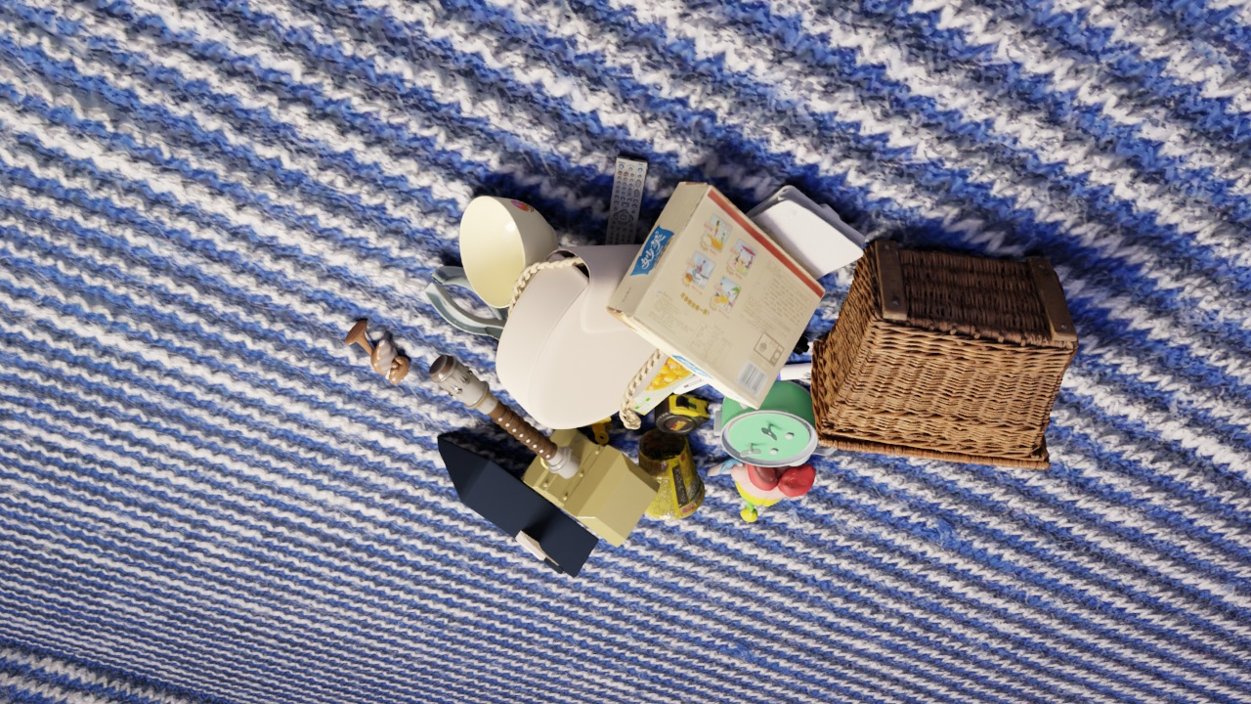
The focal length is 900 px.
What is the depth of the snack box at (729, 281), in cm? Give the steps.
Edge pixels: (646, 239), (795, 345)
True span ≈ 18.8 cm
Apparent span = √((795 - 646)² + (345 - 239)²) = 183 px
Depth = focal length × true span / apparent span = 900 × 18.8 / 183 = 92.5 cm
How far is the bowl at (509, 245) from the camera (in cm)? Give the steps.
Edge pixels: (539, 212), (473, 290)
True span ≈ 11.0 cm
Apparent span = √((539 - 473)² + (290 - 212)²) = 102 px
Depth = focal length × true span / apparent span = 900 × 11.0 / 102 = 97.1 cm
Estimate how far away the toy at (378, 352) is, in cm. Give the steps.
Edge pixels: (353, 325), (407, 375)
True span ≈ 9.6 cm
Apparent span = √((407 - 353)² + (375 - 325)²) = 74 px
Depth = focal length × true span / apparent span = 900 × 9.6 / 74 = 116.8 cm
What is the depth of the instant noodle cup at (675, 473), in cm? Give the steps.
Edge pixels: (669, 432), (669, 519)
True span ≈ 12.1 cm
Apparent span = 519 - 432 = 87 px
Depth = focal length × true span / apparent span = 900 × 12.1 / 87 = 125.2 cm
